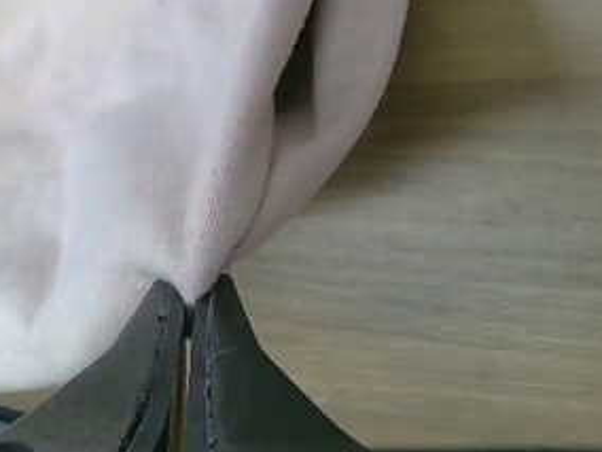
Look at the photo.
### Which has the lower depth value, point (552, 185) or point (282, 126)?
That's point (282, 126).

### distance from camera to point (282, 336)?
I'd say 286 mm.

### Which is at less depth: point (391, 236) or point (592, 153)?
It looks like point (592, 153) is nearer.

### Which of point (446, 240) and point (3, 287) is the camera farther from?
Point (446, 240), I'd say.

